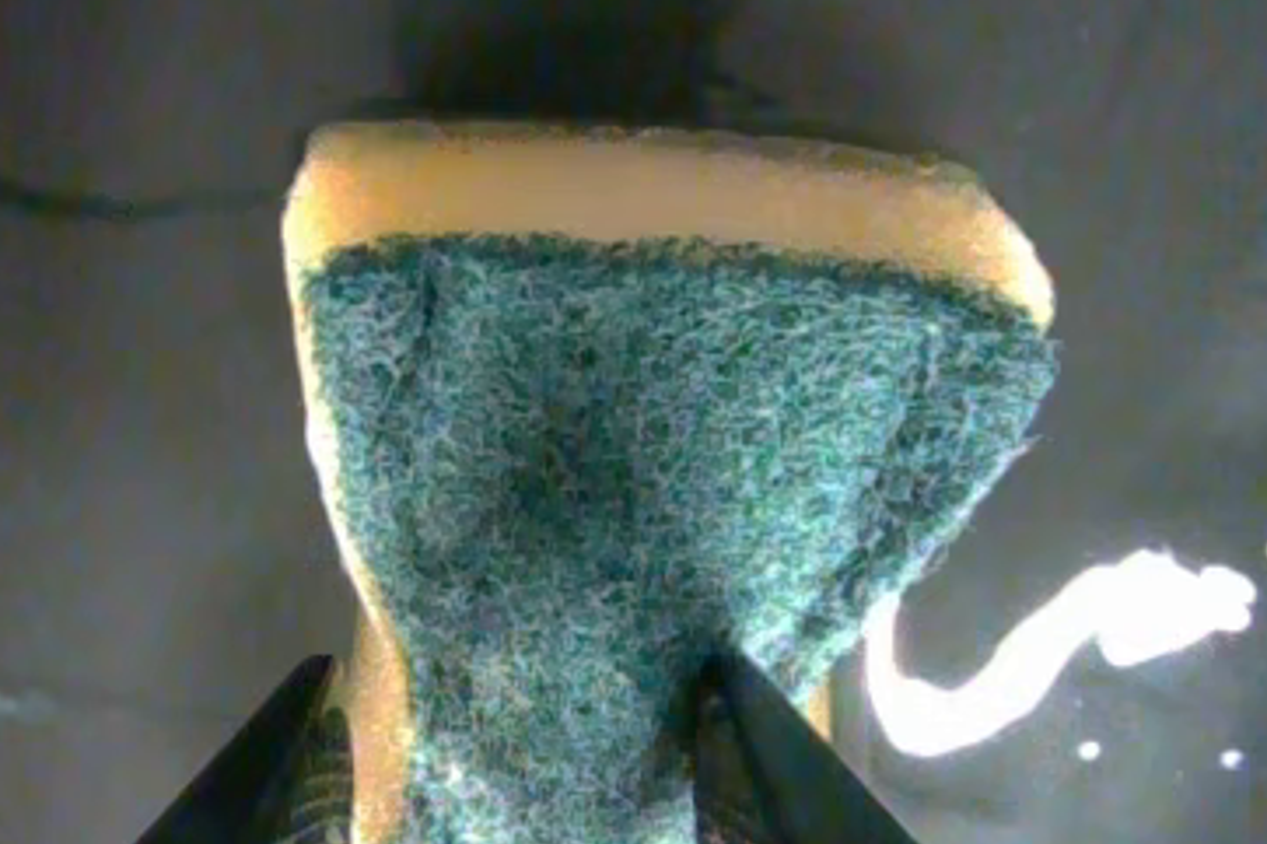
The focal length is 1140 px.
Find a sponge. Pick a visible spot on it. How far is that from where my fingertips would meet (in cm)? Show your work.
Where the fingertips would meet: at (521, 713), depth ≈ 9.5 cm
Sponge: at (673, 485), depth ≈ 8.3 cm
Ahead = object depth - fingertip depth = 8.3 - 9.5 = -1.2 cm
Right of the fingertips ≈ 1.1 cm
Down from the fingertips ≈ -2.1 cm
Straight-line distance = √(ahead² + right² + down²) = √((-1.2)² + 1.1² + (-2.1)²) = 2.7 cm
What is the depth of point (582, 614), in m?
0.089
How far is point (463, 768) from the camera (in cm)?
9.7
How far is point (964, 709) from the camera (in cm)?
12.1
